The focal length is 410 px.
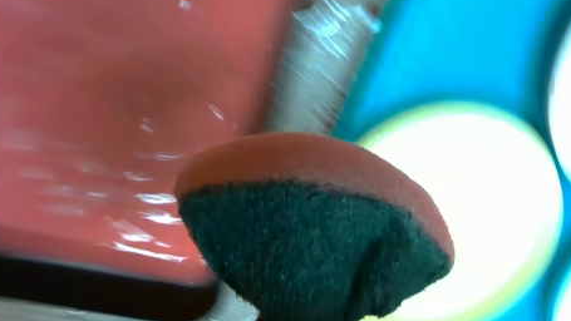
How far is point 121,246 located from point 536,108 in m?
0.309

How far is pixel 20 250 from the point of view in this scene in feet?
0.906

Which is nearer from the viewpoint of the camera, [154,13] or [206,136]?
[154,13]

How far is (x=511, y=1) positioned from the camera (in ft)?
0.848

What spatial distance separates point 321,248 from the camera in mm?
68

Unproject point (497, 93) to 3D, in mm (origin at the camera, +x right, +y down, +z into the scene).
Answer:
(148, -47, 277)

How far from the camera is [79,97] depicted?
251 millimetres

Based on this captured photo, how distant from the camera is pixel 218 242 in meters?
0.071

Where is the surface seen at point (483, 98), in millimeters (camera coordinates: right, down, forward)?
(138, -43, 277)

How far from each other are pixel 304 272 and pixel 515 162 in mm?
276

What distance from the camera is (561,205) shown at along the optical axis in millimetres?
311

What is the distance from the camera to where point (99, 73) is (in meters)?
0.248

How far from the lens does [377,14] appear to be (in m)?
0.256

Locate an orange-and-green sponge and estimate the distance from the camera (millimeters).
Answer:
[316,242], 68 millimeters

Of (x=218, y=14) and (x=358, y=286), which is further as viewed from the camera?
(x=218, y=14)

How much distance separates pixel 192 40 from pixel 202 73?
20 mm

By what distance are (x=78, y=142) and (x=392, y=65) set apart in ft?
0.673

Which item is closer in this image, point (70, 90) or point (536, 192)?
point (70, 90)
